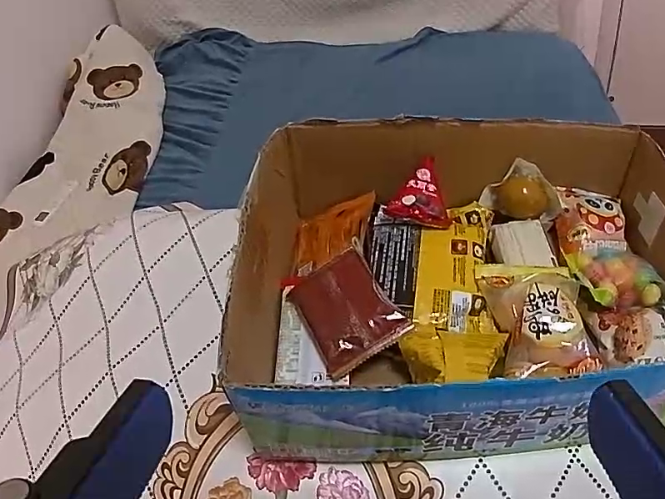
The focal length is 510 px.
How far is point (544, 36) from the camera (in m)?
1.423
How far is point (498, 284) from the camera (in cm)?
36.3
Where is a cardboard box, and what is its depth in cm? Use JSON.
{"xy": [311, 165], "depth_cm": 43.1}
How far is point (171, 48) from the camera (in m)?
1.468
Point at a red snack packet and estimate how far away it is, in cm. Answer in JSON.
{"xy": [417, 203], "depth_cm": 40.3}
